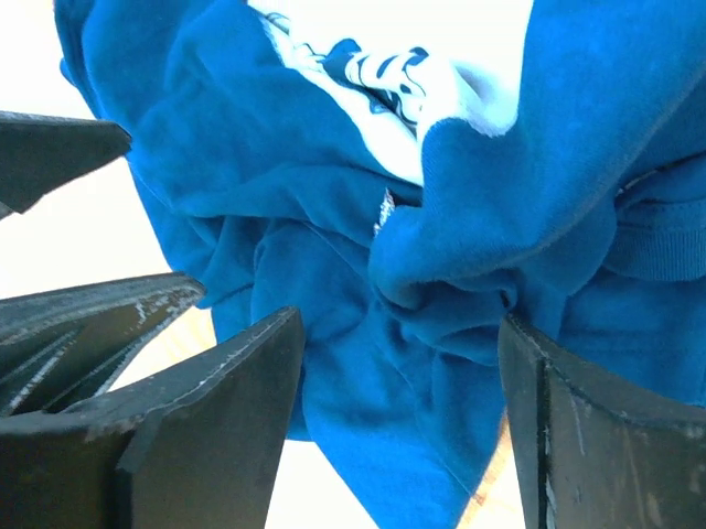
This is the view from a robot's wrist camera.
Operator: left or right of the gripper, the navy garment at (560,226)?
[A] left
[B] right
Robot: [B] right
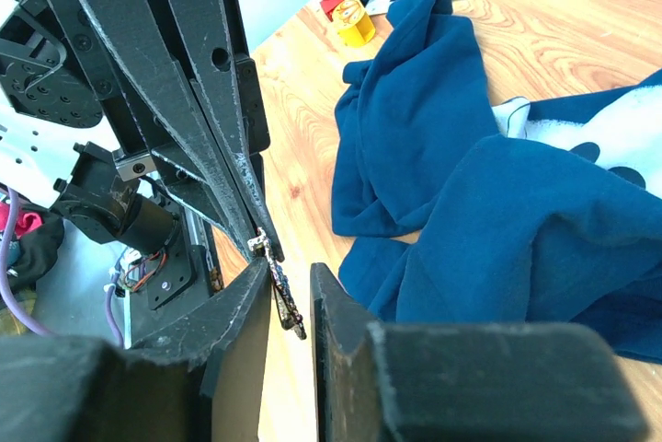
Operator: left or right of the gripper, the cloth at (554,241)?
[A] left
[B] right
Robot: [B] right
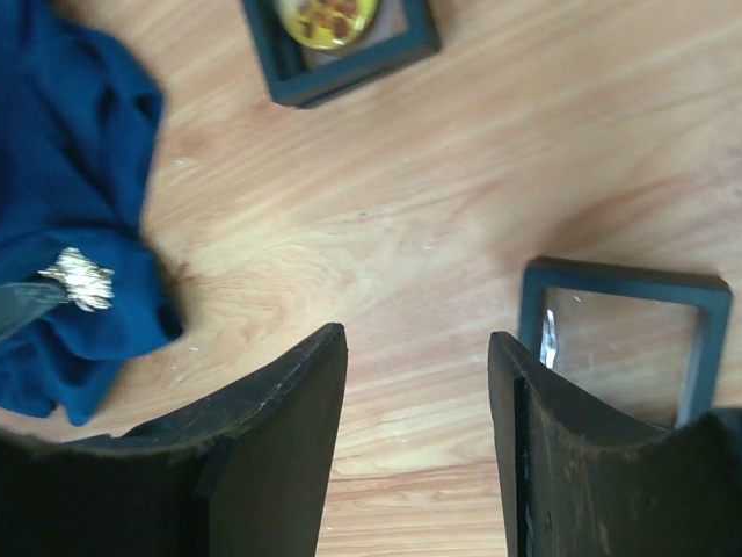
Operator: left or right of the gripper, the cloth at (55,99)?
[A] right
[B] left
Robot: [B] left
